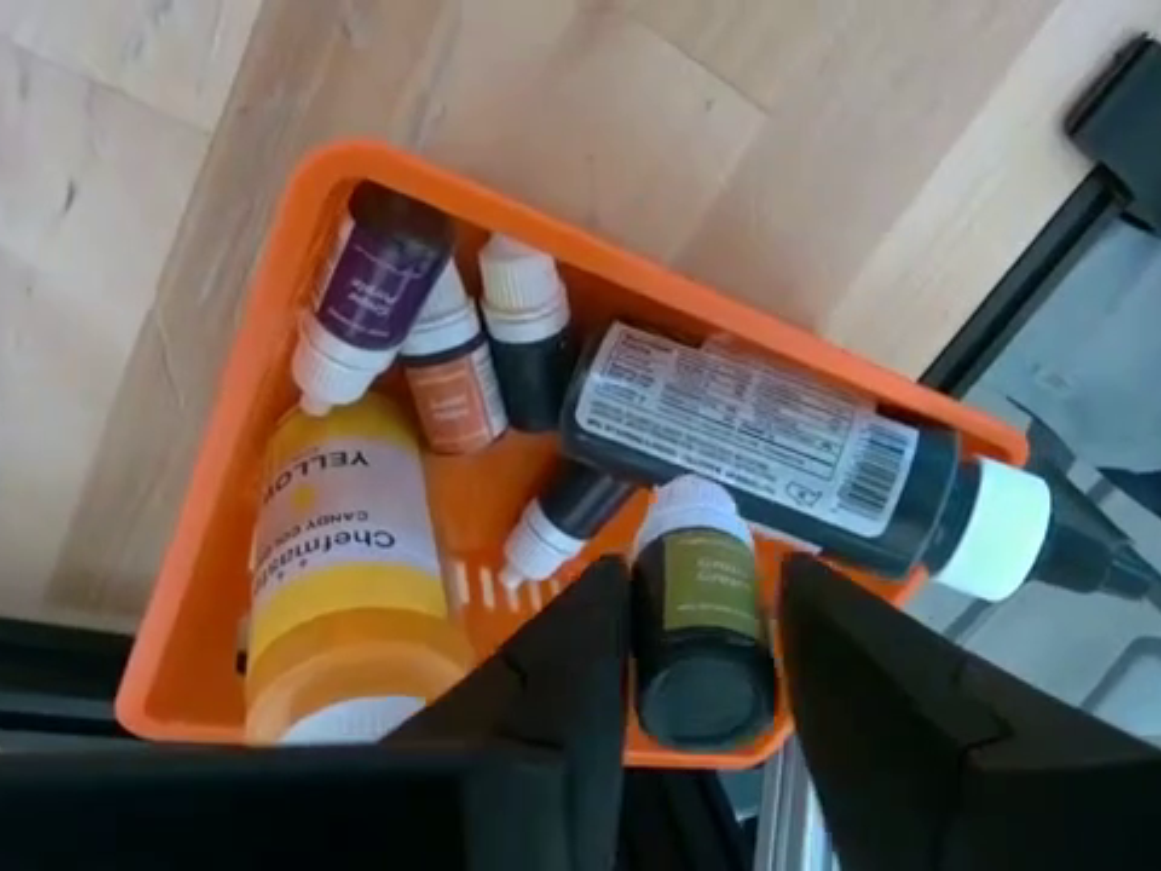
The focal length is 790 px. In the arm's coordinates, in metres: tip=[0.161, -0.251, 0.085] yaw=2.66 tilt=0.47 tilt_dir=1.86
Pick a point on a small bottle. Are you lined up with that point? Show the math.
Small bottle: pixel (702, 644)
Spot straight below the gripper: (595, 396)
Offset right in the image ~ -0.010 m, ignoring height (the point only appears right of the landing spot because of the viewpoint)
Offset up in the image ~ 0.015 m, ignoring height (the point only appears below the landing spot because of the viewpoint)
Image right, in the arm's axes = (cos(yaw), sin(yaw)) = (cos(2.66), sin(2.66)) = (-0.886, 0.463)
Image up, in the arm's axes = (-sin(yaw), cos(yaw)) = (-0.463, -0.886)
Move = offset right * image right + offset up * image up = -0.010 * (-0.886, 0.463) + 0.015 * (-0.463, -0.886) = (0.002, -0.018) m
Goal = tip + move = (0.161, -0.251) + (0.002, -0.018) = (0.163, -0.269) m
Length of the move = sqrt(0.002**2 + (-0.018)**2) = 0.018 m
Lined up (within 0.02 m)? 0.018 < 0.02, so yes
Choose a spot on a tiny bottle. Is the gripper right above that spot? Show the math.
Tiny bottle: pixel (443, 354)
Spot straight below the gripper: (595, 396)
Offset right in the image ~ -0.026 m
Offset up in the image ~ 0.008 m
Image right, in the arm's axes = (cos(yaw), sin(yaw)) = (cos(2.66), sin(2.66)) = (-0.886, 0.463)
Image up, in the arm's axes = (-sin(yaw), cos(yaw)) = (-0.463, -0.886)
Move = offset right * image right + offset up * image up = -0.026 * (-0.886, 0.463) + 0.008 * (-0.463, -0.886) = (0.019, -0.019) m
Goal = tip + move = (0.161, -0.251) + (0.019, -0.019) = (0.180, -0.270) m
Length of the move = sqrt(0.019**2 + (-0.019)**2) = 0.027 m
Lined up (within 0.02 m)? 0.027 >= 0.02, so no
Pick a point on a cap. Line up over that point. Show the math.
Cap: pixel (988, 569)
Spot straight below the gripper: (595, 396)
Offset right in the image ~ 0.065 m
Offset up in the image ~ -0.030 m
Image right, in the arm's axes = (cos(yaw), sin(yaw)) = (cos(2.66), sin(2.66)) = (-0.886, 0.463)
Image up, in the arm's axes = (-sin(yaw), cos(yaw)) = (-0.463, -0.886)
Move = offset right * image right + offset up * image up = 0.065 * (-0.886, 0.463) + (-0.030) * (-0.463, -0.886) = (-0.044, 0.057) m
Goal = tip + move = (0.161, -0.251) + (-0.044, 0.057) = (0.117, -0.194) m
Length of the move = sqrt((-0.044)**2 + 0.057**2) = 0.072 m
Lined up already (within 0.02 m)? 0.072 >= 0.02, so no
